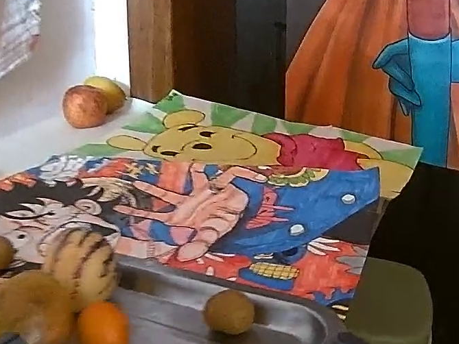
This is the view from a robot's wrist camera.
Q1. Could you tell me the width of the small brown fruit near (230, 310)? (in cm)
A1. 2.9 cm

Q2. Find which of the yellow-green mango near (29, 316) and the striped melon near (82, 268) lies farther from the camera.
A2. the striped melon

Q3. What's the z-distance of the small brown fruit near (230, 310) from the camera? (in cm)
A3. 28.1 cm

Q4. Distance, the striped melon near (82, 268) to the small brown fruit near (230, 310)? (in cm)
A4. 8.9 cm

Q5. Depth of the metal tray near (283, 326) from the viewer? (in cm)
A5. 28.7 cm

